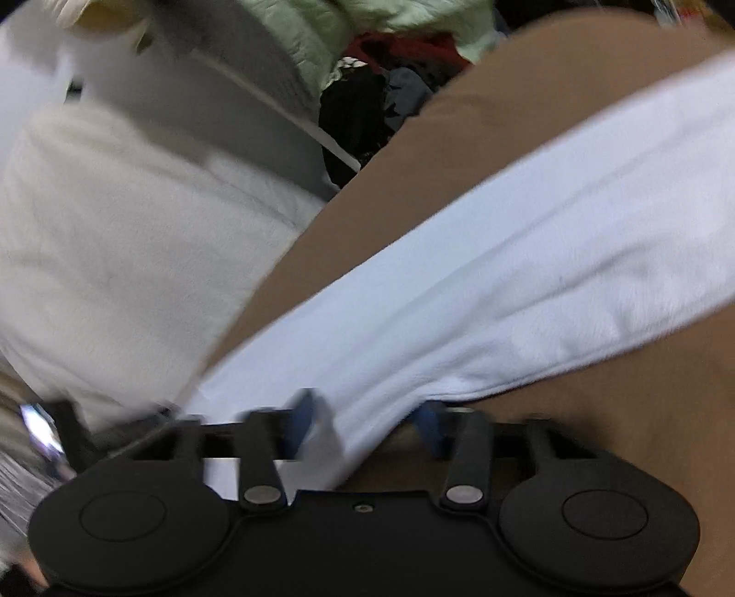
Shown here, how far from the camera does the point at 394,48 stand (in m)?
0.456

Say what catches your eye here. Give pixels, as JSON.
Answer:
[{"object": "white garment", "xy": [483, 294]}, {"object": "shiny silver sheet", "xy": [17, 491]}]

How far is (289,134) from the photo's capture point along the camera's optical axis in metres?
0.576

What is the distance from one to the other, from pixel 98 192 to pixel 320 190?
1.401 ft

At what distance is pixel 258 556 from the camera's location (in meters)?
0.041

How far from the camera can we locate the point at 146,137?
16.44 inches

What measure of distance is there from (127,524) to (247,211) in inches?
19.08

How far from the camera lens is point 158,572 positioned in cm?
3.2

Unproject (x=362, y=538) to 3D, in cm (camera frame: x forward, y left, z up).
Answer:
(4.7, 0.0, -3.6)

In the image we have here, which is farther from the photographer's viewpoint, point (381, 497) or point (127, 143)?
point (127, 143)

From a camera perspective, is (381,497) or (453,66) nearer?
(381,497)

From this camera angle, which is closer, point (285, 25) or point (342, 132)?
point (285, 25)

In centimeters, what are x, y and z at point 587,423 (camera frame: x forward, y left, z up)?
(10.2, -8.3, -4.0)

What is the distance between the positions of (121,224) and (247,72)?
306 millimetres

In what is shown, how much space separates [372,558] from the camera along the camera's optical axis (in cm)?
4.3

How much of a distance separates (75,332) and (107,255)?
169 mm

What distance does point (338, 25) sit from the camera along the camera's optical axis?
43.5 cm

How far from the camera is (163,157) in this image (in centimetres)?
41.8
